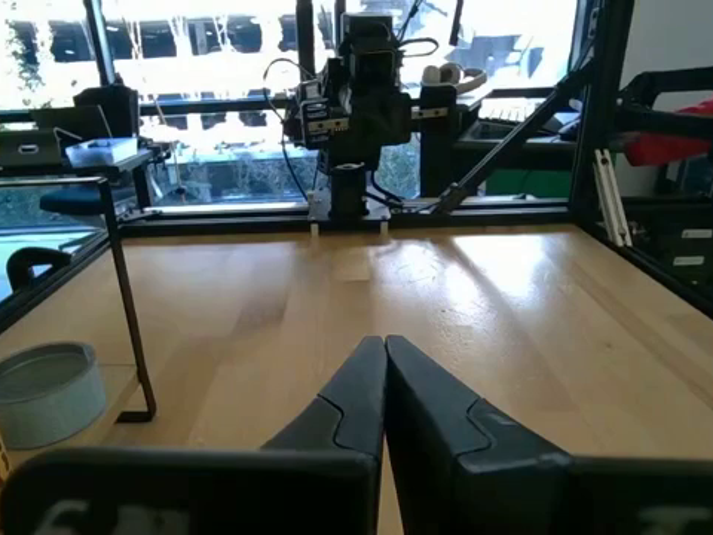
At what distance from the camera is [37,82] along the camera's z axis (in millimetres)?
2694

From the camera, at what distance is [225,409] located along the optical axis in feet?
1.192

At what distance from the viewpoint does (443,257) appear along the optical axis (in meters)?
0.643

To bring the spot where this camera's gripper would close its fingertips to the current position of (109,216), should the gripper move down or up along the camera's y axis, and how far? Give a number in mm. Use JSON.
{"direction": "up", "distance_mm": 52}

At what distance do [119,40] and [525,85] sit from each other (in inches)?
97.59

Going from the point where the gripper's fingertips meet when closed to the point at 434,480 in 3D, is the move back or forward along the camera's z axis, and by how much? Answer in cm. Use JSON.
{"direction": "back", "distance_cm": 4.1}

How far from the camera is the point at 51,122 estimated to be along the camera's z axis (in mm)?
2151

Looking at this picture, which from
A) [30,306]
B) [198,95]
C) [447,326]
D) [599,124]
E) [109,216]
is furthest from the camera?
[198,95]

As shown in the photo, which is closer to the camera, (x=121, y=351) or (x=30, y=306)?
(x=121, y=351)

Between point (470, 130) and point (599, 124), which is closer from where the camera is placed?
point (599, 124)

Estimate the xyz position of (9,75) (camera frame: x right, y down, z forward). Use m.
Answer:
(-1.992, -1.105, 2.659)

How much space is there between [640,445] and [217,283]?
452 mm

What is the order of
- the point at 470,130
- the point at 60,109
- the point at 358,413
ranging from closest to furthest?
the point at 358,413 → the point at 470,130 → the point at 60,109

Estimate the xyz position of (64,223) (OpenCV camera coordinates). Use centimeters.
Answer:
(-193.8, -29.1, 309.4)

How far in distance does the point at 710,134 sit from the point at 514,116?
1.539 feet

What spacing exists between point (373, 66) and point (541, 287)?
0.322m

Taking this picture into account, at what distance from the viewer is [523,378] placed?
0.395 m

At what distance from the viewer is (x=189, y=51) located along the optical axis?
2.778 m

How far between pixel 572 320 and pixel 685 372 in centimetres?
10.5

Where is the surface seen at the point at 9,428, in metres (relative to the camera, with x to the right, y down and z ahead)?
(-0.188, 0.087, 0.249)

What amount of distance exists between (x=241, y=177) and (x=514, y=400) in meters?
2.867

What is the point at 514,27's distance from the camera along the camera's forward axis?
9.799 feet

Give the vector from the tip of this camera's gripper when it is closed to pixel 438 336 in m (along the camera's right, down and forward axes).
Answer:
(0.072, 0.045, 0.347)

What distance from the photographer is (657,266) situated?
0.593 metres

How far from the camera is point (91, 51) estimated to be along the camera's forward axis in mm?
2682

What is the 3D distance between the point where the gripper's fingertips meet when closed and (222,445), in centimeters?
26.1

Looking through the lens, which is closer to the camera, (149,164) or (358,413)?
(358,413)
